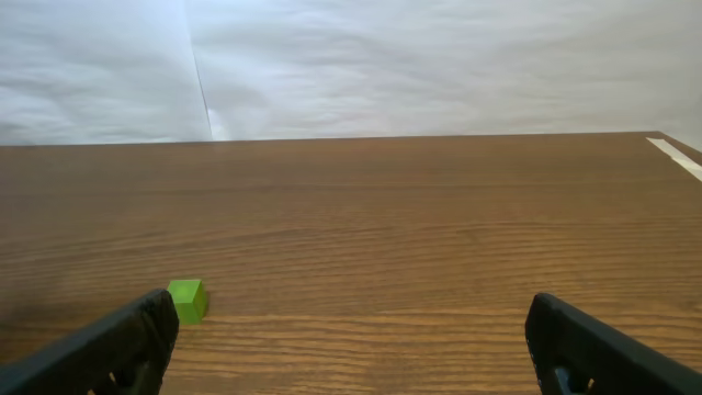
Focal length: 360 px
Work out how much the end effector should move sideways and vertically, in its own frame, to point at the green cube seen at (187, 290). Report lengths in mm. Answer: Go 141mm left and 137mm down.
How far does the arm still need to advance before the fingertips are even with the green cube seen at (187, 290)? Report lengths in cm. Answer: Looks like 15.6cm.
